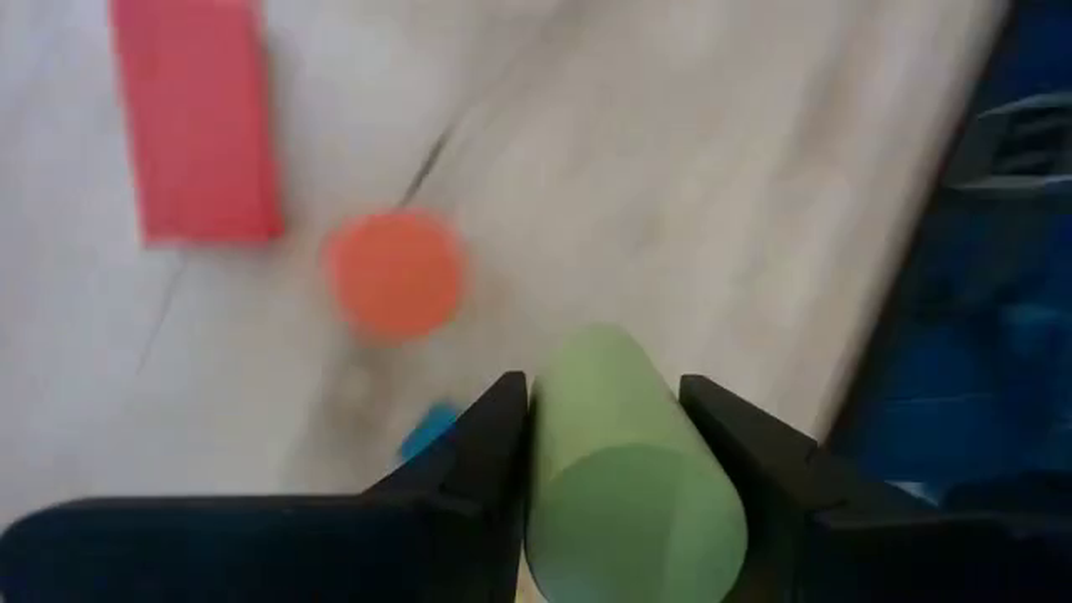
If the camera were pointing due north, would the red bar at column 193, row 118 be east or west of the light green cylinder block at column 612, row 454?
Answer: west
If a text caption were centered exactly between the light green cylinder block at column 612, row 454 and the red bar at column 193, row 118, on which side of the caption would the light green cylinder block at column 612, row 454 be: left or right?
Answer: right
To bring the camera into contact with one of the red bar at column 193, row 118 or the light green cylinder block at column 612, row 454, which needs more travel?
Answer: the red bar
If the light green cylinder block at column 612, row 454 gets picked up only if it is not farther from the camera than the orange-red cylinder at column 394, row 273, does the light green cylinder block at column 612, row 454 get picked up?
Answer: yes
